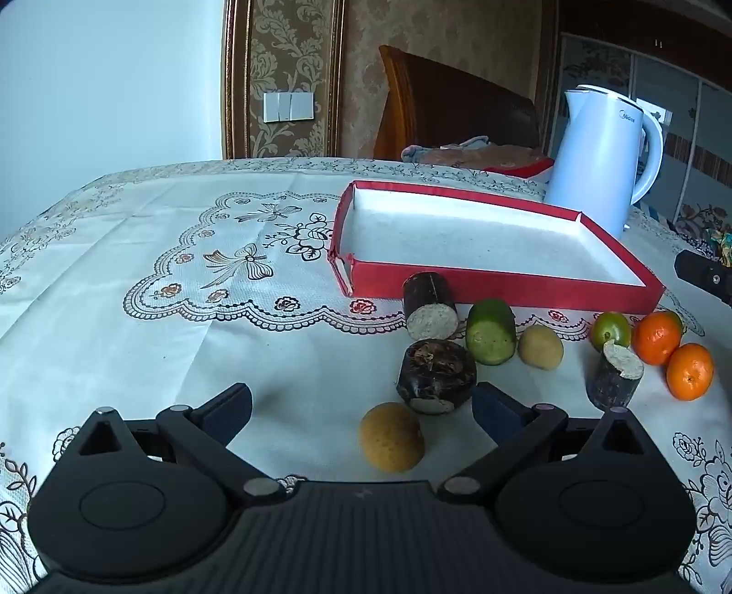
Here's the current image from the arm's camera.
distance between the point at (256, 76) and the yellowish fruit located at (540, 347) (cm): 93.7
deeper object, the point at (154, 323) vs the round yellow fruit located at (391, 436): point at (154, 323)
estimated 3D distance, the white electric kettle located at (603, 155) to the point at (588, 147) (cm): 2.6
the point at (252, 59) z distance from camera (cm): 70.8
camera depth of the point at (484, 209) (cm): 38.4
